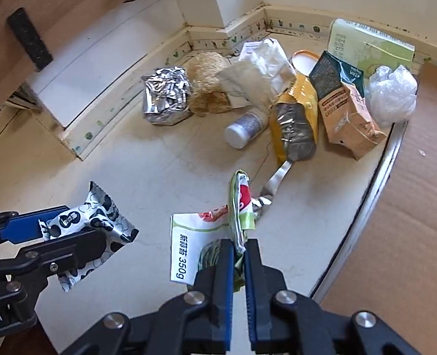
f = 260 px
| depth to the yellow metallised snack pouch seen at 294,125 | 8.1 in |
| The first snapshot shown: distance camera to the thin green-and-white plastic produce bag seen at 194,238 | 5.4 in |
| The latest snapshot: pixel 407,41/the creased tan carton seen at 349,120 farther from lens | pixel 407,41 |
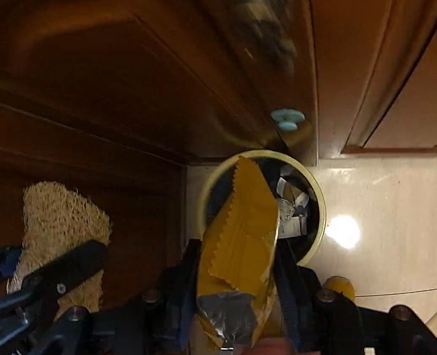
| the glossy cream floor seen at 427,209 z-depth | 20.6 in |
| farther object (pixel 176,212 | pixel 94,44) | pixel 176,212 |
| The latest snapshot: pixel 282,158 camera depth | 18.0 in |
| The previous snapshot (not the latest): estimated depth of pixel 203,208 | 9.2 in |
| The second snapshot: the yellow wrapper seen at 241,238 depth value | 3.9 in |
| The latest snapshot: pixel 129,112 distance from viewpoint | 12.3 in |
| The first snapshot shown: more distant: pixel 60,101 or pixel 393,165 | pixel 60,101 |
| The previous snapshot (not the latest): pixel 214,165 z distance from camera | 10.2 in |
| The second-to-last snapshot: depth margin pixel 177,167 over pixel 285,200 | 2.2 in |
